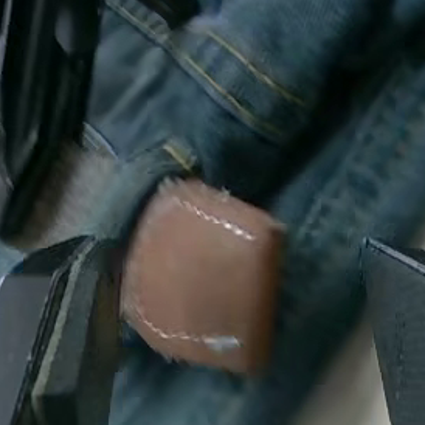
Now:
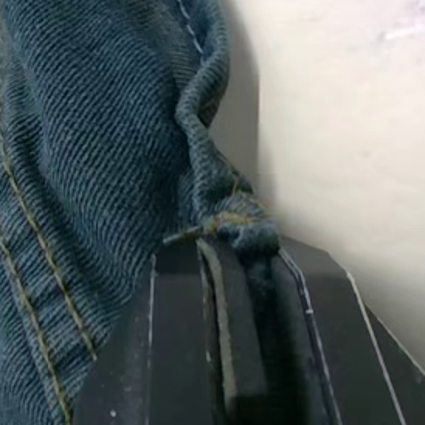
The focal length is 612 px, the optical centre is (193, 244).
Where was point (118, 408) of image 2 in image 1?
on the gripper
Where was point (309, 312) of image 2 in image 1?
on the gripper
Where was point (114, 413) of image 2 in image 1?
on the gripper
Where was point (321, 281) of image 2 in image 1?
on the gripper
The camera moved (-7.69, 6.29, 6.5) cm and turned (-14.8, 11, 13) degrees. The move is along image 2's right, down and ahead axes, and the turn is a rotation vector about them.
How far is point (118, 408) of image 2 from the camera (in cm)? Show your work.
Same point in image 1: it moves with the camera, so can't triangulate
Depth ≈ 6.0 cm
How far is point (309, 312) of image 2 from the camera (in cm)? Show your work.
Same point in image 1: it moves with the camera, so can't triangulate
Depth ≈ 6.8 cm
